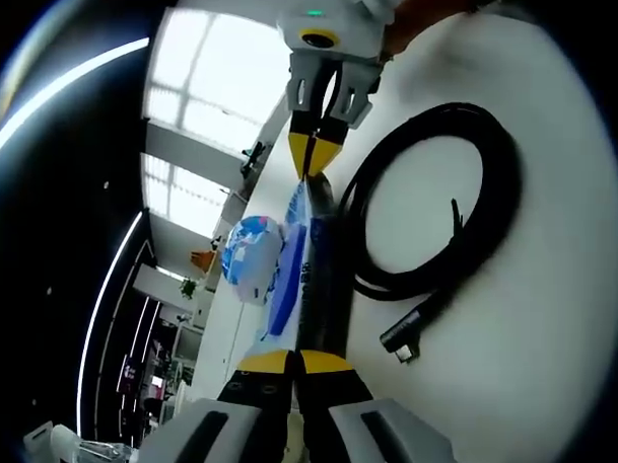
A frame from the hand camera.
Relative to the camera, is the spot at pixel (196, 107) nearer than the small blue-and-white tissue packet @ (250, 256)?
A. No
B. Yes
A
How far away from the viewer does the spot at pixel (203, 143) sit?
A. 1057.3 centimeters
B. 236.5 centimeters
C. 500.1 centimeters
B
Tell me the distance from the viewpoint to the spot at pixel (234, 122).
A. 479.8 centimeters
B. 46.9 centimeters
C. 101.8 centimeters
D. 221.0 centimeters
D
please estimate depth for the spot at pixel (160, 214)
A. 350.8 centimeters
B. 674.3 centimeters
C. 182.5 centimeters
A
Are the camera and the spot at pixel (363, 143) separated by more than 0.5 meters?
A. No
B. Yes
A
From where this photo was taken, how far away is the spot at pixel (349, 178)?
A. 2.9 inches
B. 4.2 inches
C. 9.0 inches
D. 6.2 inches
C
